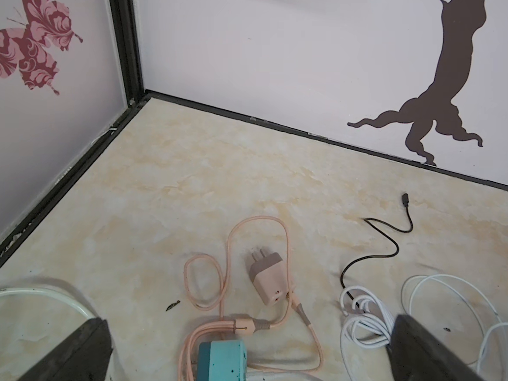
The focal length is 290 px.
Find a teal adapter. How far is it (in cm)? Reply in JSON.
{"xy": [223, 355], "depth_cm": 28.6}
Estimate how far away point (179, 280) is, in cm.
35.9
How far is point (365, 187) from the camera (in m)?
0.51
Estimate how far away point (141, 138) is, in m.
0.53
